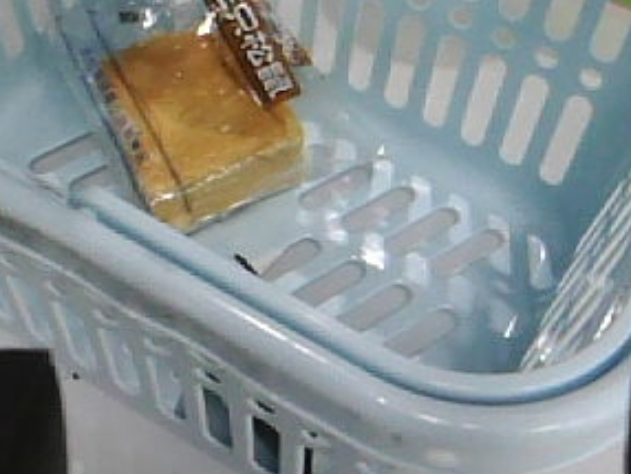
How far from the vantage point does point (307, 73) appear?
1.626 ft

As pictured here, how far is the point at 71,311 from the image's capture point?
1.212ft

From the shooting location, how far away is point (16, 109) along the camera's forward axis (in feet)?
1.620

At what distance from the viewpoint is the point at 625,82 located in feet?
1.319

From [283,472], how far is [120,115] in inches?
6.15

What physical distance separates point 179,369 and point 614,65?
0.639 ft

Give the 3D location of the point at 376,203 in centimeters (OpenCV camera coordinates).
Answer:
(2.7, -1.5, 48.1)

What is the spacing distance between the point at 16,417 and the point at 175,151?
0.344 m

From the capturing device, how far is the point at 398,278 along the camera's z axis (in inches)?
18.13

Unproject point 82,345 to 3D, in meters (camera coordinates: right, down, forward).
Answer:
(-0.083, 0.038, 0.396)

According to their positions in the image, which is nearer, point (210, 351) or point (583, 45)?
point (210, 351)

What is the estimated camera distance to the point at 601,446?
0.248 m

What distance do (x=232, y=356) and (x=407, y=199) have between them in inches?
9.53

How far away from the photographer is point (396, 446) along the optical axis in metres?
0.241

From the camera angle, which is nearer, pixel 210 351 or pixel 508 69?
pixel 210 351

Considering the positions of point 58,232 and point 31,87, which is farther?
point 31,87

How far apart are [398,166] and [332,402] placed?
0.261 meters

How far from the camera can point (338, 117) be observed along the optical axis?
0.501 metres

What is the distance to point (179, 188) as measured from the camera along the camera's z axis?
1.404ft

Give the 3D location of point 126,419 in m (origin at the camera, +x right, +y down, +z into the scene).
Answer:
(-0.072, 0.070, 0.428)

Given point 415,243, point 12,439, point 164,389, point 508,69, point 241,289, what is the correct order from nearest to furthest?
1. point 12,439
2. point 241,289
3. point 164,389
4. point 508,69
5. point 415,243

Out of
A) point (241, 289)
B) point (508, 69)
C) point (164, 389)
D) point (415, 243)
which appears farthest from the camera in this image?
point (415, 243)

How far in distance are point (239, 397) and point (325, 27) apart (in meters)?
0.194
